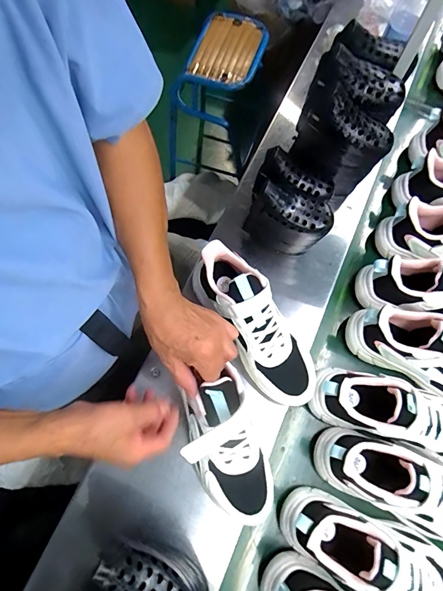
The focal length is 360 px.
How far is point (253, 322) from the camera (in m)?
0.50
